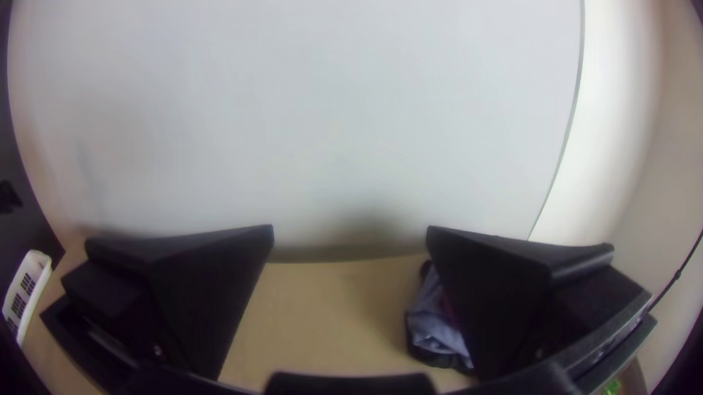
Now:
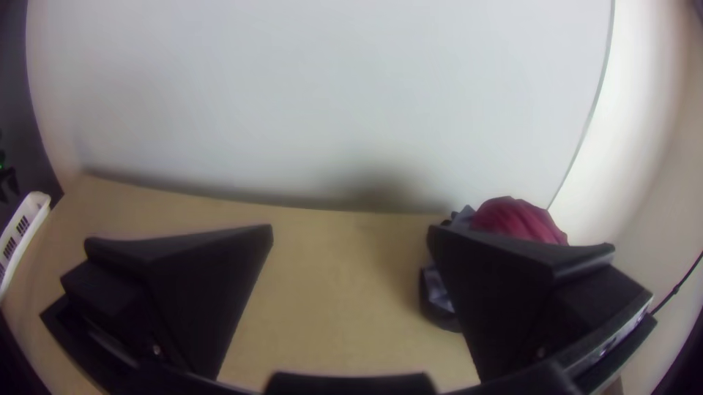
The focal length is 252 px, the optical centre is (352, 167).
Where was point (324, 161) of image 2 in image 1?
[306, 212]
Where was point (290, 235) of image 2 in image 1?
[280, 290]
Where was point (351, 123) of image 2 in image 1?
[328, 176]
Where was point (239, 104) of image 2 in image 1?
[218, 166]
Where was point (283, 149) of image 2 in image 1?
[266, 205]
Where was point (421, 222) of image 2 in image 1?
[406, 264]
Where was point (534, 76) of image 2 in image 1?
[508, 101]
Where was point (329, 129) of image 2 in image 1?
[307, 183]
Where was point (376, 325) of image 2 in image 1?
[367, 368]
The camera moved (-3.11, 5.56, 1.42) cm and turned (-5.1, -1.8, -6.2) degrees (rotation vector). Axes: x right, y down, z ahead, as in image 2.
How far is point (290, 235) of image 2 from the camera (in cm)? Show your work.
Match in image 1: (280, 290)
Lens distortion: too large to triangulate
Depth ≈ 40.6 cm
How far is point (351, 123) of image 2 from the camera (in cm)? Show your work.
Match in image 1: (328, 176)
Lens distortion: small
With the camera's turn undone = (328, 176) rotated by (5.1, 1.8, 6.2) degrees = (336, 151)
Disparity in y = 151 − 123 = 28 px
Pixels from centre = 151 − 167 = -16 px
Depth = (focal length × move down − pixels from centre × move ahead) ÷ disparity = (252 × 5.56 − (-16) × 1.42) ÷ 28 = (1401.12 − (-22.72)) ÷ 28 = 1423.84 ÷ 28 = 50.9 cm
